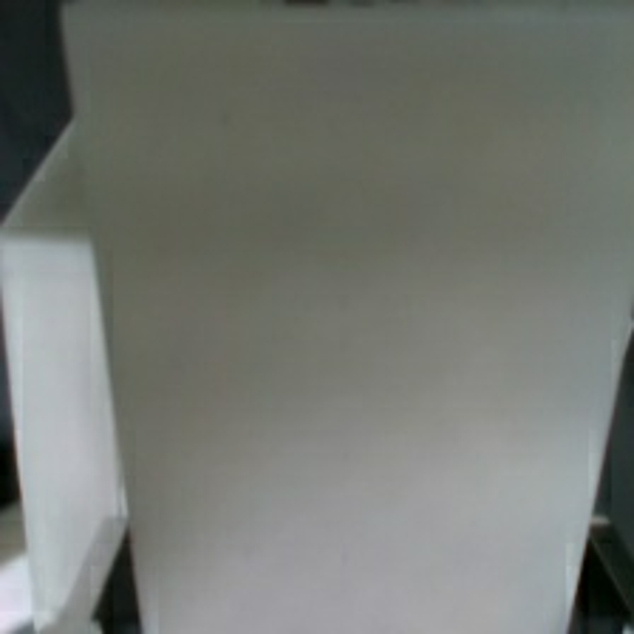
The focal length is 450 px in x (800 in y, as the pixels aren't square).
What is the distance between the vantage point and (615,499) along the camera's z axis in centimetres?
30.9

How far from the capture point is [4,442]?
22.3cm
